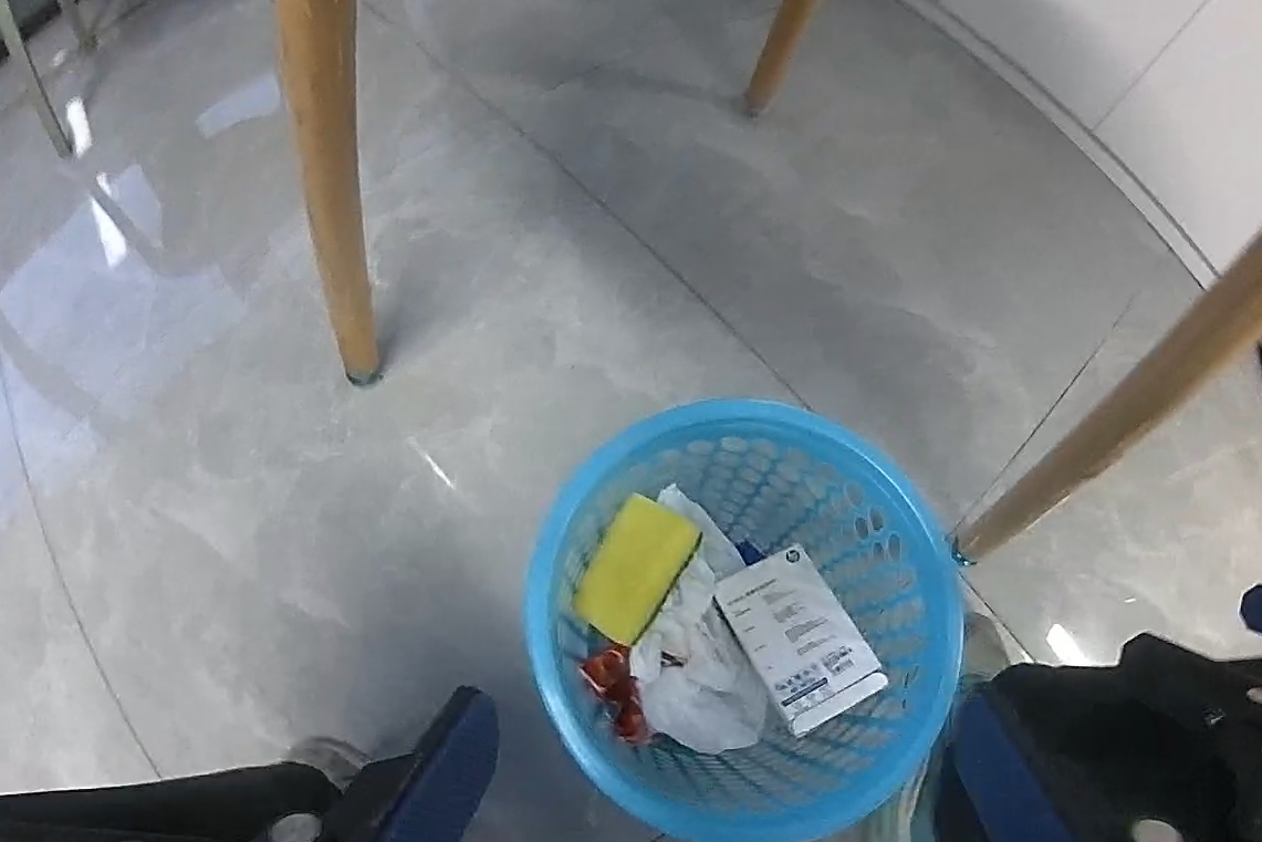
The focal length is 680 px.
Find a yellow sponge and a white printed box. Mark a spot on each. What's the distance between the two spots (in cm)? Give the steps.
Yellow sponge: at (637, 562), depth ≈ 39.4 cm
White printed box: at (799, 640), depth ≈ 41.6 cm
Gap across the image ≈ 10.8 cm
Depth gap = 41.6 - 39.4 = 2.2 cm
Total distance = sqrt(gap across the image^2 + depth gap^2) = sqrt(10.8^2 + 2.2^2) = 11.0 cm
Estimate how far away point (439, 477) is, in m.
0.564
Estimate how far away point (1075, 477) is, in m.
0.458
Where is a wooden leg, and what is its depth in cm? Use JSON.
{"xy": [1191, 343], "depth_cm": 30.5}
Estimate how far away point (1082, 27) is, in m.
0.759
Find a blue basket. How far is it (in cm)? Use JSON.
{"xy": [742, 820], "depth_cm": 32.9}
